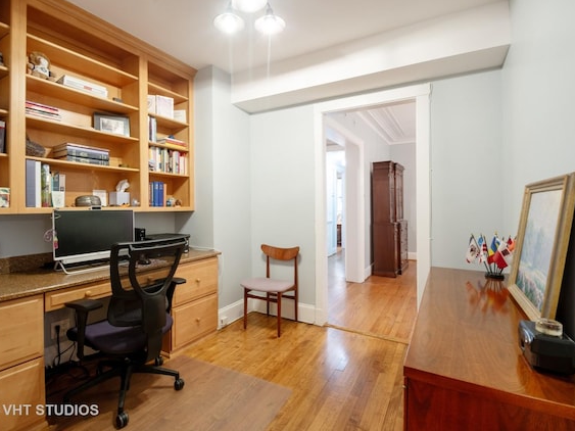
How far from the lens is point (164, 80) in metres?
3.06

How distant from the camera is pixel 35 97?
6.90 feet

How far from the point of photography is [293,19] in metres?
2.24

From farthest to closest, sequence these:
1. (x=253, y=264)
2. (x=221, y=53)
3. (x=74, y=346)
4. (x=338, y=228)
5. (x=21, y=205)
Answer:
1. (x=338, y=228)
2. (x=253, y=264)
3. (x=221, y=53)
4. (x=74, y=346)
5. (x=21, y=205)

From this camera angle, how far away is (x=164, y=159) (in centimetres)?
283

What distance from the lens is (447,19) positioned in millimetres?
2198

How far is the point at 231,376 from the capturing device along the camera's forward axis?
216 cm

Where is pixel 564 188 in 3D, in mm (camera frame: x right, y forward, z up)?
(952, 1048, 93)

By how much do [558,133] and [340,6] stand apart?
1.62m

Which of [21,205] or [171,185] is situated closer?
[21,205]

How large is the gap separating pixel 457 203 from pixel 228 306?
2.36 metres

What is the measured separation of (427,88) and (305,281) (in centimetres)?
213

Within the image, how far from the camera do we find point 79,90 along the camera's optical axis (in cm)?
213

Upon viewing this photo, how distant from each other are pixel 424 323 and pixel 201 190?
240 centimetres

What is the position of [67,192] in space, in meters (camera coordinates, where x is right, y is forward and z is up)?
(-1.73, 2.29, 0.18)

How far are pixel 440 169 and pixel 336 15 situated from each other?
1.45m

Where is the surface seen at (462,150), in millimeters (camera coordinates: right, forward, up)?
(1398, 2419, 520)

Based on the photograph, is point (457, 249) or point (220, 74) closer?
point (457, 249)

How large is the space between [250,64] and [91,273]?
2.35m

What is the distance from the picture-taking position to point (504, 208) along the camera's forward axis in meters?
2.27

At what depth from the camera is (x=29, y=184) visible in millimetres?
1903

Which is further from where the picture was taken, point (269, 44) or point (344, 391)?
point (269, 44)

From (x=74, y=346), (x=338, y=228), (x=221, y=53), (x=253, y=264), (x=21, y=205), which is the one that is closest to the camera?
(x=21, y=205)
